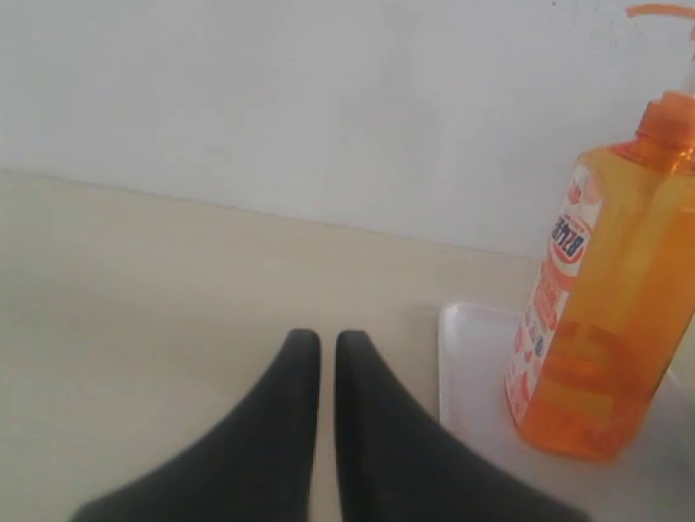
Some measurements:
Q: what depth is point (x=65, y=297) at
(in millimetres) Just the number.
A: 499
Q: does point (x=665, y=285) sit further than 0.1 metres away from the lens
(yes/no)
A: Yes.
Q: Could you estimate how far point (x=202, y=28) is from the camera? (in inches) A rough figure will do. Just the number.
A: 24
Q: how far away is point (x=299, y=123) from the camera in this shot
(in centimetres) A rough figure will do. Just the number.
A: 66
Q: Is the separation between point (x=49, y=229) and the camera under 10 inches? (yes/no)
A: No.
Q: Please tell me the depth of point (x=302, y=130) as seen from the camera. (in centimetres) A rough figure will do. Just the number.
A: 66
